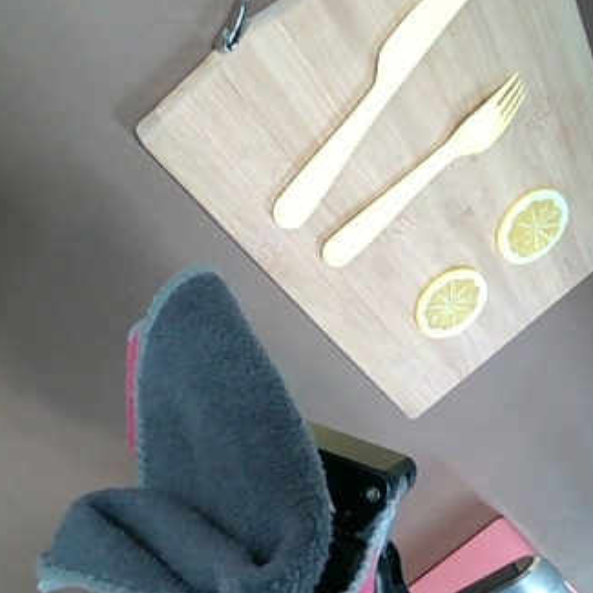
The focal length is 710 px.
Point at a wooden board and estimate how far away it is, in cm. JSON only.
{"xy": [252, 114], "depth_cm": 38.3}
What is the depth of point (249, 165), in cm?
40.0
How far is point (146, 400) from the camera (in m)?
0.209
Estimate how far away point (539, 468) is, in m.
0.771
